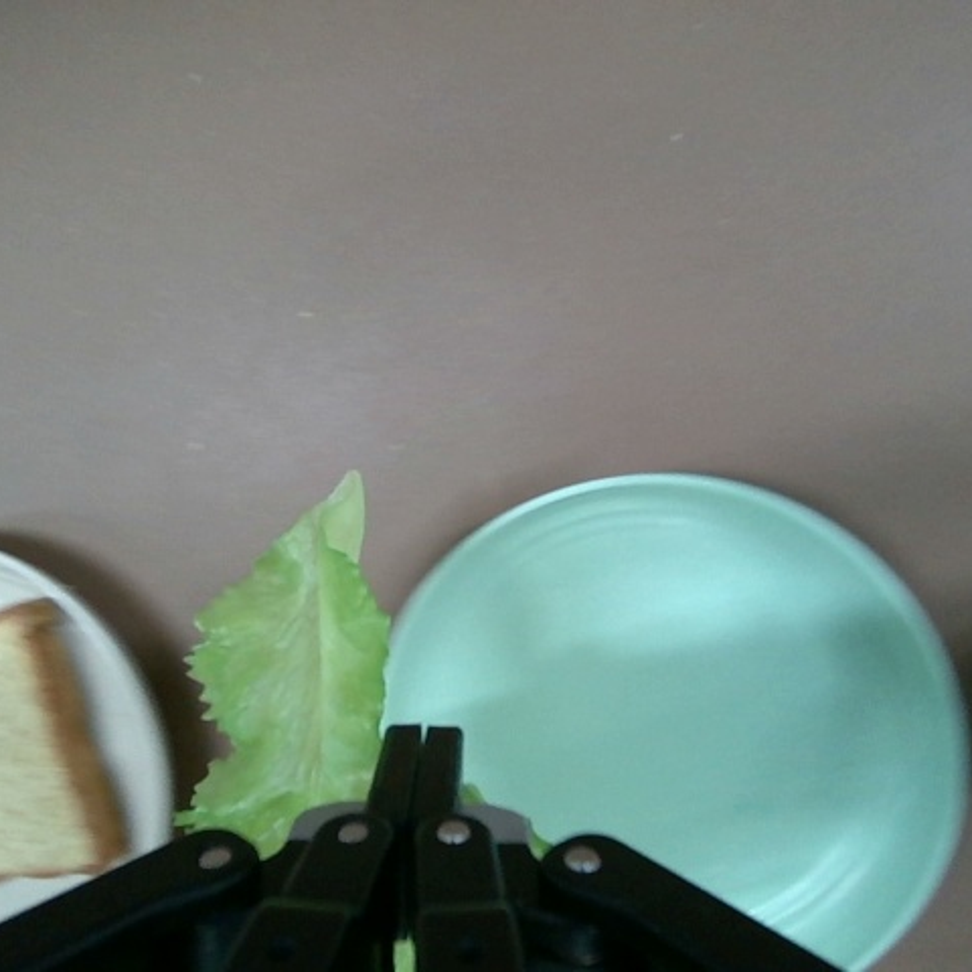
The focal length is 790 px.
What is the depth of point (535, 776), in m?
0.29
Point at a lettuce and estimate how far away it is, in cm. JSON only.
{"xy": [286, 663], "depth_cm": 16.9}
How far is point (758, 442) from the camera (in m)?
0.28
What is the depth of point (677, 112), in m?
0.27
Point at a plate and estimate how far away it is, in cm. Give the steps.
Location: (679, 667)
Edge pixels: (435, 567), (964, 798)
Size in the image = √((964 - 435)² + (798 - 567)²) = 577 px
Real size ≈ 18.7 cm
Distance = focal length × real size / size in the image = 790 × 18.7 / 577 = 25.6 cm
